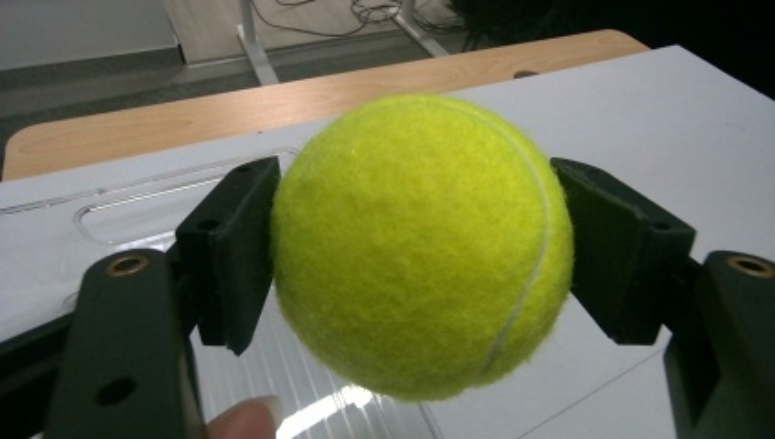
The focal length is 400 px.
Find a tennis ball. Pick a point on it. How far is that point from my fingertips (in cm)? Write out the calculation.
Where the fingertips would meet: pixel (405, 202), depth ≈ 10.8 cm
Tennis ball: pixel (423, 233), depth ≈ 7.7 cm
Forward = object depth - fingertip depth = 7.7 - 10.8 = -3.1 cm
Right of the fingertips ≈ 0.2 cm
Down from the fingertips ≈ 0.7 cm
Distance = √(forward² + right² + down²) = √((-3.1)² + 0.2² + 0.7²) = 3.2 cm
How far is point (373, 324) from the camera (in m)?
0.080
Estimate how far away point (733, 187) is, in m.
0.378
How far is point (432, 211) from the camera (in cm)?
7.7
